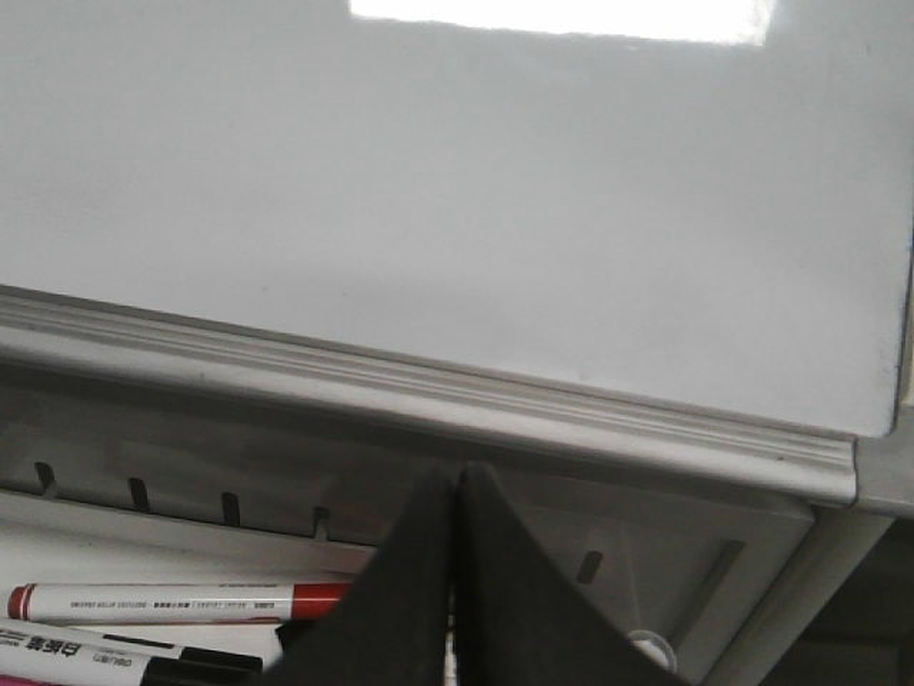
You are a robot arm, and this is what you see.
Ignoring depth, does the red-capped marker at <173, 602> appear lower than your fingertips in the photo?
yes
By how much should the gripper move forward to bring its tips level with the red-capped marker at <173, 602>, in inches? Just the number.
5.2
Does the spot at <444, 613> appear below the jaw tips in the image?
yes
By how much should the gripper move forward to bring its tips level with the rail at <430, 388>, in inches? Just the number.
3.2
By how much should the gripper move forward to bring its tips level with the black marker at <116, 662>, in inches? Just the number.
4.3
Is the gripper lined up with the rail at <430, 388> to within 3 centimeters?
yes
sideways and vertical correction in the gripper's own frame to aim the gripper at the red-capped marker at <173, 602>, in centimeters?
left 11.6 / down 13.3
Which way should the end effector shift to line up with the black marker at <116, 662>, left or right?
left
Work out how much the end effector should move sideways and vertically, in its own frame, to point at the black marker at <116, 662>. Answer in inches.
left 5.2 / down 5.6
